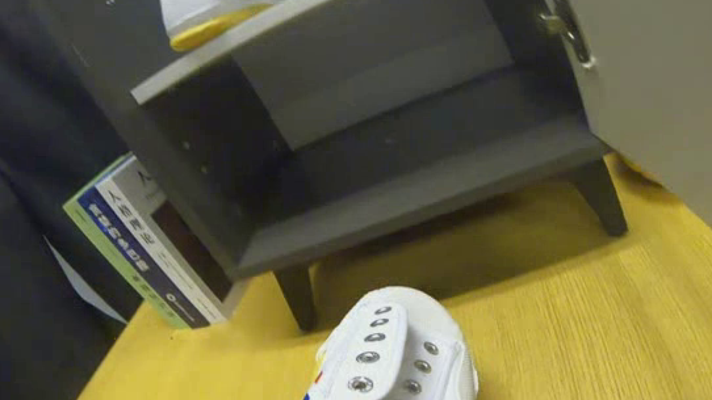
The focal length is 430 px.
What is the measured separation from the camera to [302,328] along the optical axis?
0.401 metres

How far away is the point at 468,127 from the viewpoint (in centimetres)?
39.2

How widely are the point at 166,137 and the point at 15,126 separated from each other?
29.01 inches

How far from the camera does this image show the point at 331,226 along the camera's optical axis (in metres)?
0.335

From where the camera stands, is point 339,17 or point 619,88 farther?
point 339,17

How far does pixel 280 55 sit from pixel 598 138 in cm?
38.9

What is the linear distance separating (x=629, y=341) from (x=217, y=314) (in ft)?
1.413

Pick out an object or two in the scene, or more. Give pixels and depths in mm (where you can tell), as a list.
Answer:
- shoe cabinet [305, 79]: 529 mm
- wooden counter [646, 380]: 210 mm
- white shoe [401, 380]
- box [142, 244]: 452 mm

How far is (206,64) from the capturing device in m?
0.285

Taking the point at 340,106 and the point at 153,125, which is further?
the point at 340,106

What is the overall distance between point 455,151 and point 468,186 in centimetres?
6.7

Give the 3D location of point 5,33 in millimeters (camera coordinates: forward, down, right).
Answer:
(641, -456, -744)

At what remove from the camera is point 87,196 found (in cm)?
43.8

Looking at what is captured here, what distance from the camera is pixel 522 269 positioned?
0.354m

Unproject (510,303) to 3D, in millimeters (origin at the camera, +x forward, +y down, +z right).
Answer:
(328, 94, 128)

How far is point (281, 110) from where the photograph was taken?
1.804 ft

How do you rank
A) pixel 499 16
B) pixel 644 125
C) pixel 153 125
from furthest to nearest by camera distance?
pixel 499 16, pixel 153 125, pixel 644 125

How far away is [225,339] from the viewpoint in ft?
1.465
